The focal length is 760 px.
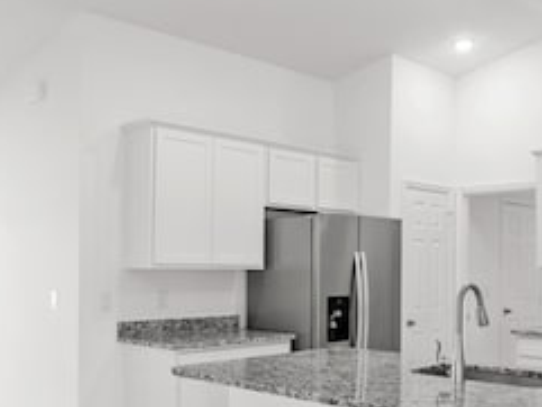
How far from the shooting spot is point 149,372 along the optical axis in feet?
16.0

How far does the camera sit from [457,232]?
6.39m

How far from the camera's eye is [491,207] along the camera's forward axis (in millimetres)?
6575

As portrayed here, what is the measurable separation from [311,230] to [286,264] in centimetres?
34

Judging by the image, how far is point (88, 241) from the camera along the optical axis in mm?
5058

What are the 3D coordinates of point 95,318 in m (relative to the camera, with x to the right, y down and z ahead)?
(-1.07, 0.74, 5.04)

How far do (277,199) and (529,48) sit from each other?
7.91 feet

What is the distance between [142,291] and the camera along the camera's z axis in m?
5.27

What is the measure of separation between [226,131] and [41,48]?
130 centimetres

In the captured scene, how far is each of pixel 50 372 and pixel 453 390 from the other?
3.40 meters

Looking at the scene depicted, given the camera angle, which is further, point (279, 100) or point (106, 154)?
point (279, 100)

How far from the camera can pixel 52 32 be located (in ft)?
17.8

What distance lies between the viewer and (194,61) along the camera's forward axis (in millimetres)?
5688

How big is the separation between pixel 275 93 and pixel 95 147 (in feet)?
5.33

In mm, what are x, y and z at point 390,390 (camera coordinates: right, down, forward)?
(428, 674, 2665)

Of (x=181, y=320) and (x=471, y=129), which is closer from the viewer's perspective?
(x=181, y=320)

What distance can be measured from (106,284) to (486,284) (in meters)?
3.26

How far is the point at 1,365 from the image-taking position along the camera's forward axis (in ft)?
19.4

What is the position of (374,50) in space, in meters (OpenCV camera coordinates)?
(0.83, -1.19, 6.03)

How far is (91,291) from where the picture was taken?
5036 mm
